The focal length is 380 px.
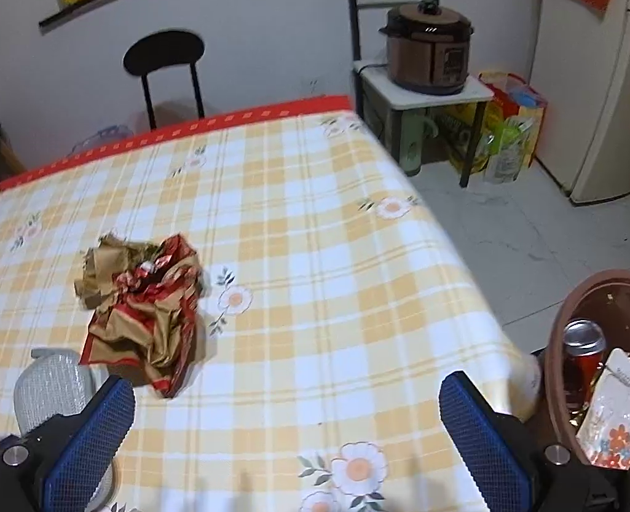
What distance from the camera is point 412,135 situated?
134.4 centimetres

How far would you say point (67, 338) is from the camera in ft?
1.03

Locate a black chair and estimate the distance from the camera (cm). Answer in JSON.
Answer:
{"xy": [163, 56], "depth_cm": 86.5}

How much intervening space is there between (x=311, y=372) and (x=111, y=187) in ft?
1.24

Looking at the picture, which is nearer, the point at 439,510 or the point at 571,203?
the point at 439,510

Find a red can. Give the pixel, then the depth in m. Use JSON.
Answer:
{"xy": [584, 345], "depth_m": 0.313}

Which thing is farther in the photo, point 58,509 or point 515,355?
point 515,355

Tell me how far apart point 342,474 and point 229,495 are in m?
0.08

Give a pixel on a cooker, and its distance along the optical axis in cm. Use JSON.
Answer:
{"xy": [426, 50], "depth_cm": 94.9}

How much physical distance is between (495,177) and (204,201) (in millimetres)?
1350

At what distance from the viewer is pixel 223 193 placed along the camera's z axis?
0.42 meters

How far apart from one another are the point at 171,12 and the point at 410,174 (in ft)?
3.55

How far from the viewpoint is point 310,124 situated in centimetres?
48.6

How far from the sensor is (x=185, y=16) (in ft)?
3.36

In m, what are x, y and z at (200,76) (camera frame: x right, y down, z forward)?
(-0.400, -0.650, 1.207)

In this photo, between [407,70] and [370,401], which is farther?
[407,70]

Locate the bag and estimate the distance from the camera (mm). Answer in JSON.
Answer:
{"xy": [144, 314], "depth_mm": 266}

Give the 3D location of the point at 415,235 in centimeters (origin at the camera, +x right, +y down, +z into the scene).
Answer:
(8.7, -1.8, 31.9)

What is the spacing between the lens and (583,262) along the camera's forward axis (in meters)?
1.16

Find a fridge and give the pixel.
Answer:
[618, 72]

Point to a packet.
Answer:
(620, 418)

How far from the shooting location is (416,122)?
1304mm

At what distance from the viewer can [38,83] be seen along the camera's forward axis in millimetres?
986
